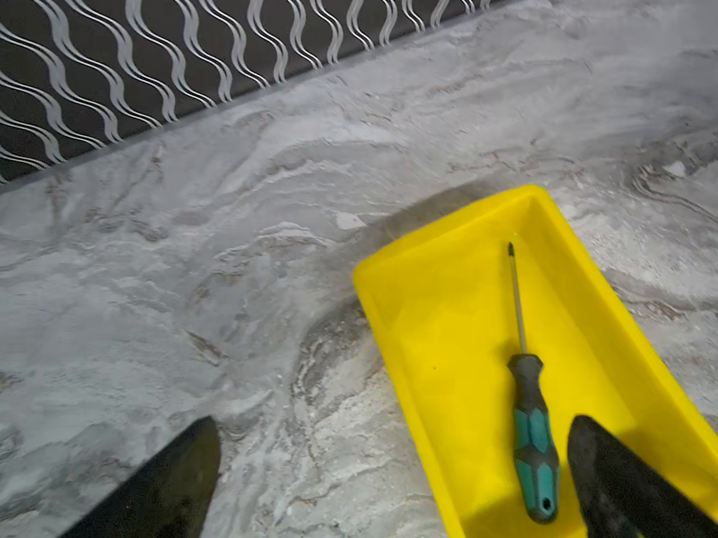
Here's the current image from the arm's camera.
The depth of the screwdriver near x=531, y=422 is 273 mm.
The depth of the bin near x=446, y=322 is 339 mm.
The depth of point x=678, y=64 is 385 mm.
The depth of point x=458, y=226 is 304 mm.
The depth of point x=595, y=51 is 416 mm.
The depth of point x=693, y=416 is 215 mm.
